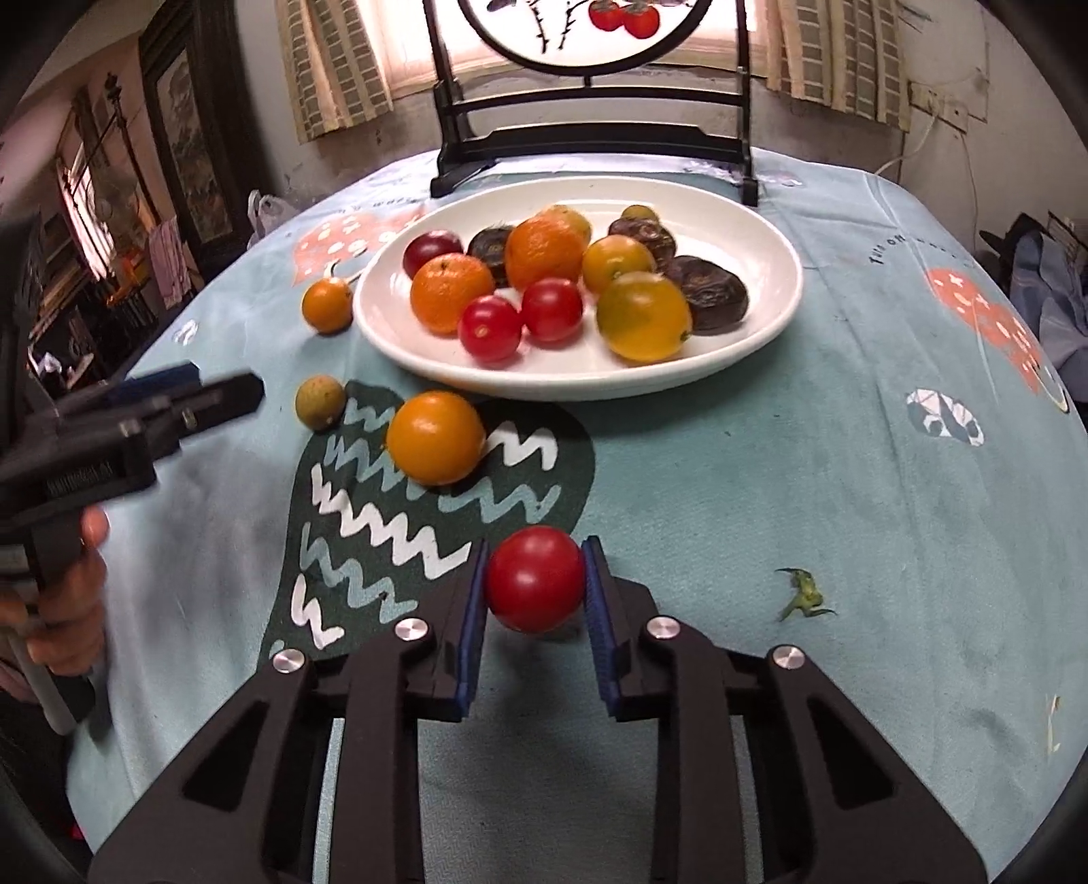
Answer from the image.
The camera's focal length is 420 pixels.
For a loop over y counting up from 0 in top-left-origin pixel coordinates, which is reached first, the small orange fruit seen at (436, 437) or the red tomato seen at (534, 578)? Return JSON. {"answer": "the small orange fruit"}
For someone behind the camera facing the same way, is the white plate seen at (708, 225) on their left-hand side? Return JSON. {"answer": "no"}
